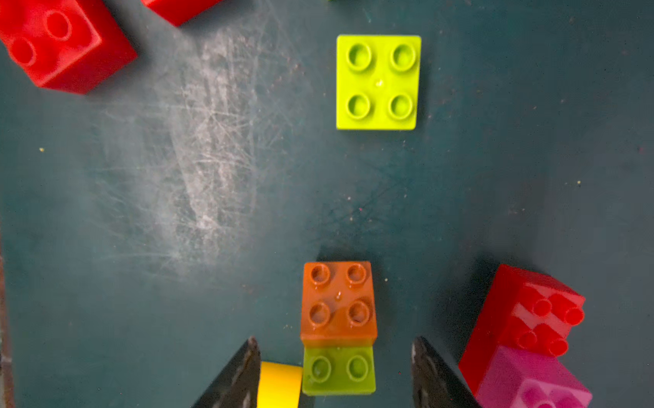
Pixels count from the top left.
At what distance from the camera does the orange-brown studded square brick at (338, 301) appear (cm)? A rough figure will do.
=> 11 centimetres
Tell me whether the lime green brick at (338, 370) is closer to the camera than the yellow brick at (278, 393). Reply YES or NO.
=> YES
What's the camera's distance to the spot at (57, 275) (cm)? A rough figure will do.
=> 14 centimetres
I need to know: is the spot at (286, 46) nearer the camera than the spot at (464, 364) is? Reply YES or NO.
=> YES
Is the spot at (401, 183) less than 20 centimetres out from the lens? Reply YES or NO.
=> YES
